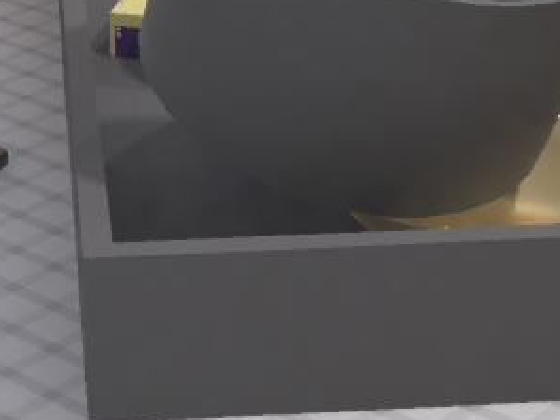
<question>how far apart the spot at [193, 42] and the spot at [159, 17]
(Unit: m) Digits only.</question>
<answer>0.032</answer>
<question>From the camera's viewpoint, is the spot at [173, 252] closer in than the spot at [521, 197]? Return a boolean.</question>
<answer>true</answer>
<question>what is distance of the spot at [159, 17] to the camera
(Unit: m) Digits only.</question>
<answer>0.812</answer>
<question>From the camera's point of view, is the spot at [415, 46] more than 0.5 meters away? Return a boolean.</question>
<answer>true</answer>
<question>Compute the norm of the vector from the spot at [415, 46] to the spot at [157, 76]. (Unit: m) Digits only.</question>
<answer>0.135</answer>
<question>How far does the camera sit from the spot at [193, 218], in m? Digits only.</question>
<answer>0.915</answer>
